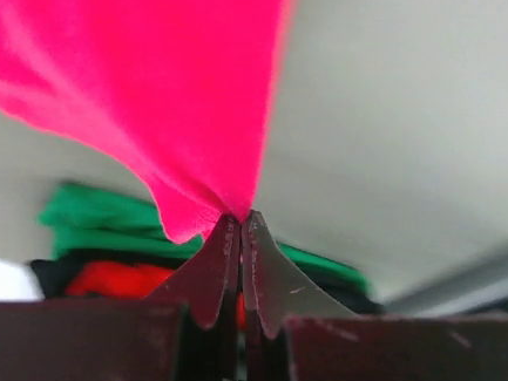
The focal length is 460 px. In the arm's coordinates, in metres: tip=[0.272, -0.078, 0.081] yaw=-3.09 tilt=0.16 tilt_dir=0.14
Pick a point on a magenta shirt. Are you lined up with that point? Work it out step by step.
Magenta shirt: at (69, 12)
Spot straight below the gripper: (268, 91)
Gap right in the picture ≈ -0.069 m
Gap up in the picture ≈ 0.040 m
Picture right, in the arm's axes = (cos(yaw), sin(yaw)) = (cos(-3.09), sin(-3.09)) = (-0.999, -0.052)
Picture up, in the arm's axes = (-sin(yaw), cos(yaw)) = (0.052, -0.999)
Move = gap right * picture right + gap up * picture up = -0.069 * (-0.999, -0.052) + 0.040 * (0.052, -0.999) = (0.071, -0.036) m
Target = tip + move = (0.272, -0.078) + (0.071, -0.036) = (0.343, -0.114) m
Length of the move = sqrt(0.071^2 + (-0.036)^2) = 0.080 m
Lined up (within 0.02 m)? 0.080 >= 0.02, so no
